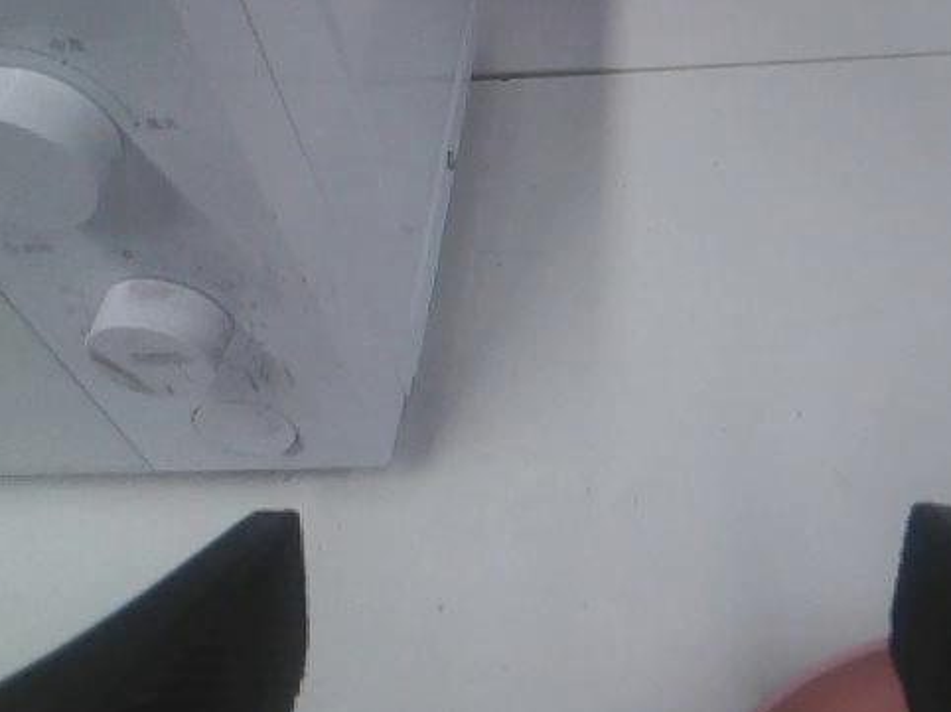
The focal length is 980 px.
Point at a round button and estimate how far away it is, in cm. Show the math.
Pixel: (245, 427)
Endpoints: (193, 424), (296, 433)
Size in the image = √((296 − 193)² + (433 − 424)²) = 103 px
Physical size ≈ 3.5 cm
Depth = focal length × physical size ÷ size in the image = 980 × 3.5 ÷ 103 = 33.3 cm
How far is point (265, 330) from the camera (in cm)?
30.8
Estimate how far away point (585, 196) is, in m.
0.482
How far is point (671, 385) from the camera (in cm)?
41.0
